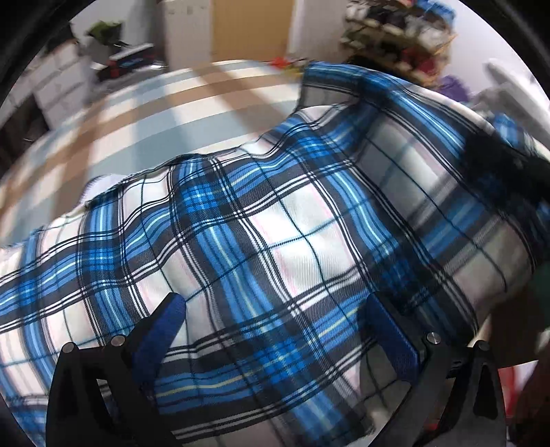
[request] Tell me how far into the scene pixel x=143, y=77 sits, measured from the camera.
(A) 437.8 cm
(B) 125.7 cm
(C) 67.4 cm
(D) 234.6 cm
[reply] C
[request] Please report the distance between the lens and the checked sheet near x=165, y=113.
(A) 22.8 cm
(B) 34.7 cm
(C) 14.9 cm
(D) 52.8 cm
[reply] A
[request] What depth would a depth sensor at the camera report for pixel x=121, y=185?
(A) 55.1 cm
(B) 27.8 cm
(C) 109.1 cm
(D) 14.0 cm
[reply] D
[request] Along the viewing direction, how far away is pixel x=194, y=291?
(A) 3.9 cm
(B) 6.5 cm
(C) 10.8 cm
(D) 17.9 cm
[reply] C
